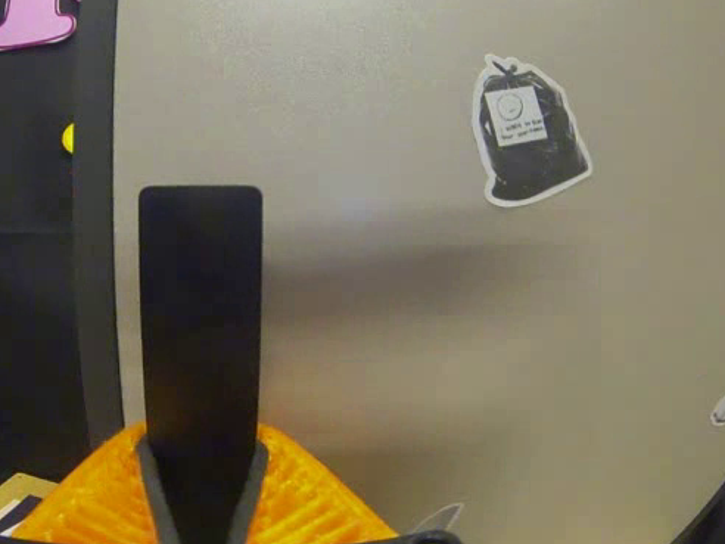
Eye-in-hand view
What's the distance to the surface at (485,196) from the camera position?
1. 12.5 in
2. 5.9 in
2. 5.9 in
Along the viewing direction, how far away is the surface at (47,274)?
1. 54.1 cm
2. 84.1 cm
1. 54.1 cm
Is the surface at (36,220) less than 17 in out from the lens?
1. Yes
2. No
2. No
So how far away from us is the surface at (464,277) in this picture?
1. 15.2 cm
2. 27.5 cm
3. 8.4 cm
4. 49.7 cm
1. 15.2 cm
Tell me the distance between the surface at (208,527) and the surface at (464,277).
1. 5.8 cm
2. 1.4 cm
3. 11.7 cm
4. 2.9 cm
3. 11.7 cm
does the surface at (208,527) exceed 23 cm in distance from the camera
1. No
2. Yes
1. No
